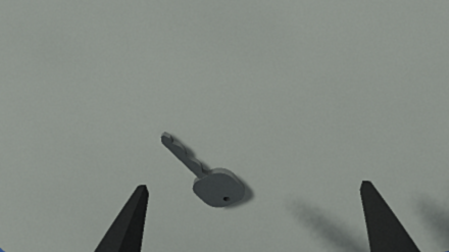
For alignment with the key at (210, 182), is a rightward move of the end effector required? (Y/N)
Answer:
N
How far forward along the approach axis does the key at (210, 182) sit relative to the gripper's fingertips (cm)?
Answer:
4.3 cm
